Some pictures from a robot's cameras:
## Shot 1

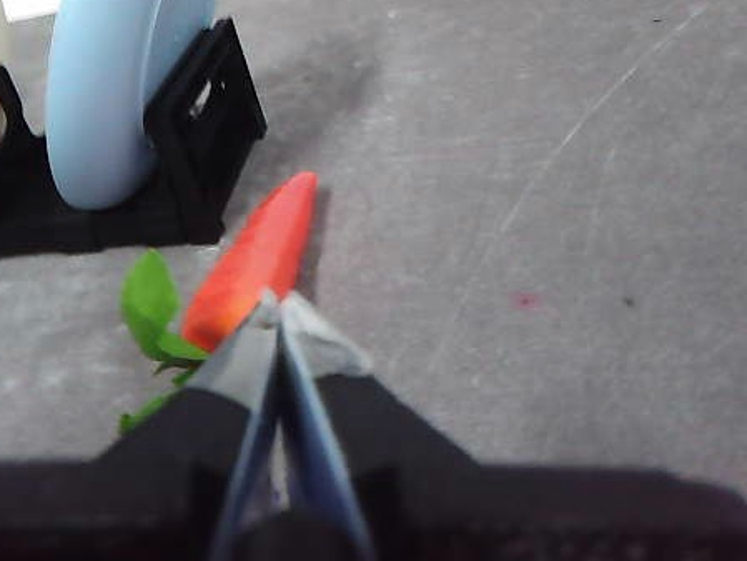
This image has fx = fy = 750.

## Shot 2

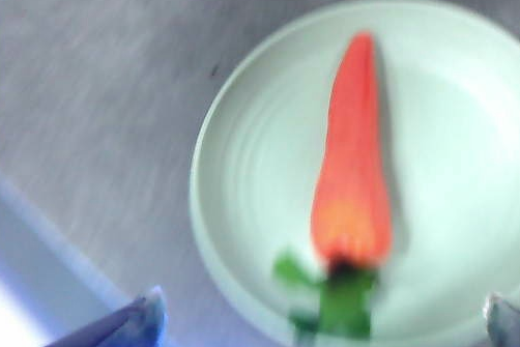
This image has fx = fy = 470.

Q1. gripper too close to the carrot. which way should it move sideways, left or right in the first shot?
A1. Right.

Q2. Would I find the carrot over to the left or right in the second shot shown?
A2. Right.

